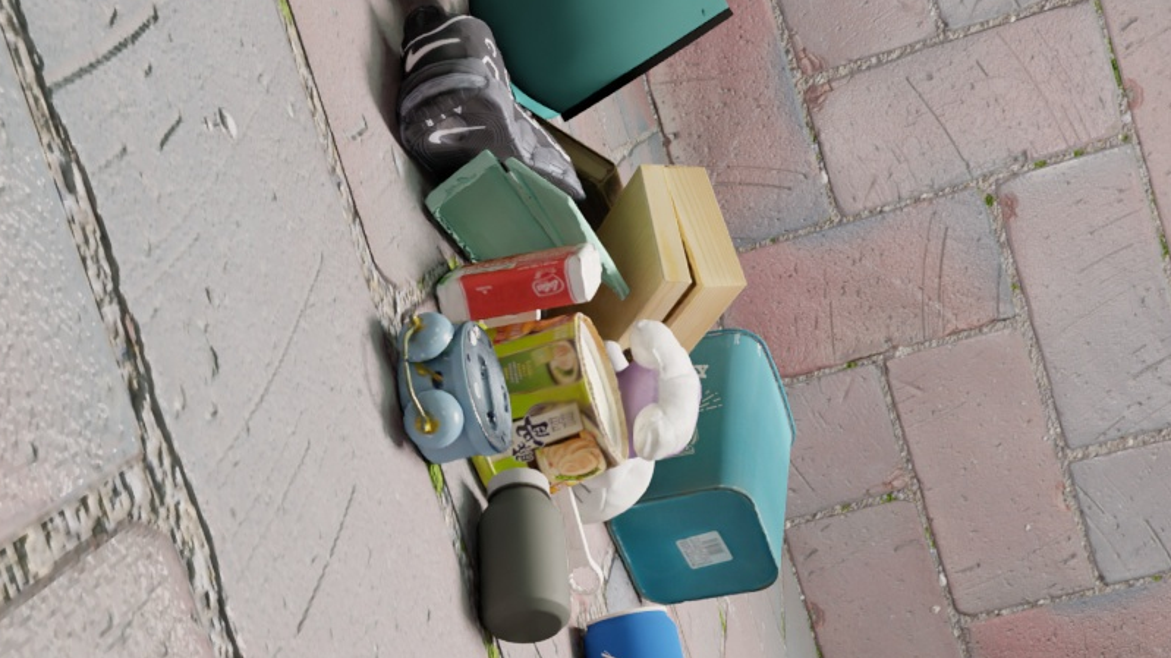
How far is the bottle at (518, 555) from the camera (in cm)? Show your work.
Edges: (519, 467), (528, 644)
Real span parallel to the image plane ≈ 11.9 cm
Span in the image = √((528 − 519)² + (644 − 467)²) = 177 px
Focal length ≈ 1340 px
Distance = focal length × real span / span in the image = 1340 × 11.9 / 177 = 90.1 cm
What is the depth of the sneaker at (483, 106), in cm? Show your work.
Edges: (461, 14), (578, 201)
Real span parallel to the image plane ≈ 18.2 cm
Span in the image = √((578 − 461)² + (201 − 14)²) = 221 px
Distance = focal length × real span / span in the image = 1340 × 18.2 / 221 = 110.4 cm
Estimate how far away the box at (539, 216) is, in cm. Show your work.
Edges: (426, 197), (626, 297)
Real span parallel to the image plane ≈ 18.0 cm
Span in the image = √((626 − 426)² + (297 − 197)²) = 224 px
Distance = focal length × real span / span in the image = 1340 × 18.0 / 224 = 107.7 cm
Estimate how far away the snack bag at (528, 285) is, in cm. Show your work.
Edges: (437, 304), (602, 273)
Real span parallel to the image plane ≈ 12.6 cm
Span in the image = √((602 − 437)² + (304 − 273)²) = 168 px
Distance = focal length × real span / span in the image = 1340 × 12.6 / 168 = 100.5 cm
